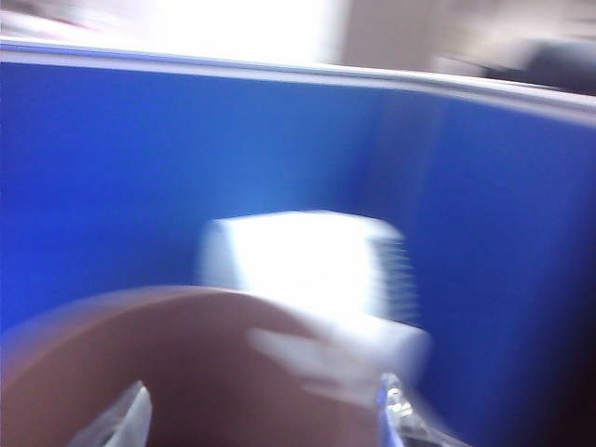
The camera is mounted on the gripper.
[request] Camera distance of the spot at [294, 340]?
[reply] 28.6 centimeters.
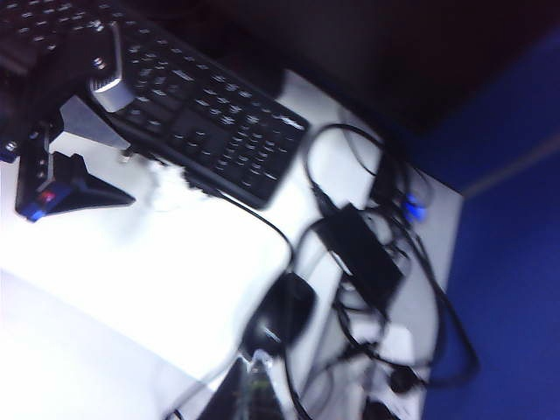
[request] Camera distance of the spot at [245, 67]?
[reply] 56.4 centimeters.
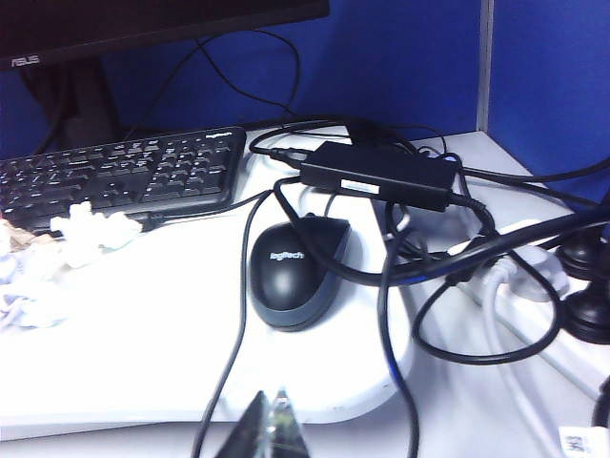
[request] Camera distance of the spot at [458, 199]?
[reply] 34.4 centimeters.
